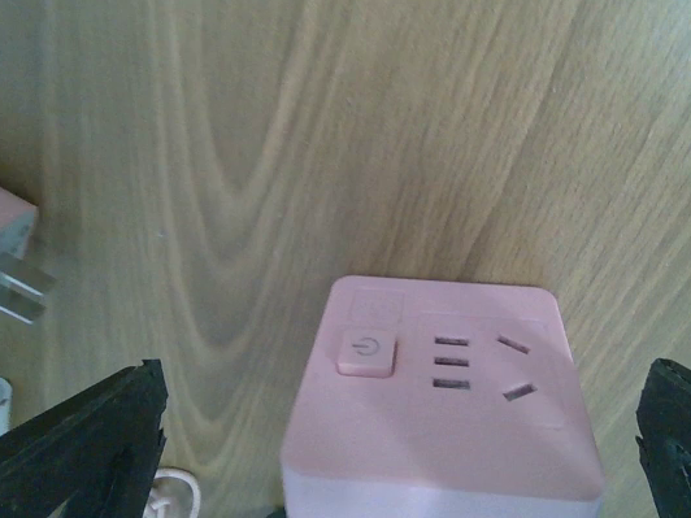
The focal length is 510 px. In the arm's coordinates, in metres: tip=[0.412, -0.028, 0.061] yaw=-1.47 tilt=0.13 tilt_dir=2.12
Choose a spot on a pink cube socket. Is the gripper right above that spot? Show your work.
Pink cube socket: pixel (437, 362)
Going straight down, the gripper lands at: (418, 256)
Error right in the image ≈ 0.006 m
Error up in the image ≈ -0.007 m
Image right, in the arm's axes = (cos(yaw), sin(yaw)) = (cos(-1.47), sin(-1.47)) = (0.101, -0.995)
Image up, in the arm's axes = (-sin(yaw), cos(yaw)) = (0.995, 0.101)
Move = error right × image right + error up × image up = 0.006 × (0.101, -0.995) + (-0.007) × (0.995, 0.101) = (-0.006, -0.007) m
New position = tip + move = (0.412, -0.028) + (-0.006, -0.007) = (0.406, -0.035) m
Length of the move = √((-0.006)² + (-0.007)²) = 0.009 m
Lined up (within 0.02 m)? 0.009 < 0.02, so yes
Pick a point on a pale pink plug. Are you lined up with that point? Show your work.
Pale pink plug: pixel (8, 252)
Going straight down, the gripper lands at: (418, 256)
Error right in the image ≈ -0.112 m
Error up in the image ≈ 0.001 m
Image right, in the arm's axes = (cos(yaw), sin(yaw)) = (cos(-1.47), sin(-1.47)) = (0.101, -0.995)
Image up, in the arm's axes = (-sin(yaw), cos(yaw)) = (0.995, 0.101)
Move = error right × image right + error up × image up = -0.112 × (0.101, -0.995) + 0.001 × (0.995, 0.101) = (-0.010, 0.112) m
New position = tip + move = (0.412, -0.028) + (-0.010, 0.112) = (0.402, 0.084) m
Length of the move = √((-0.010)² + 0.112²) = 0.112 m
Lined up (within 0.02 m)? 0.112 ≥ 0.02, so no
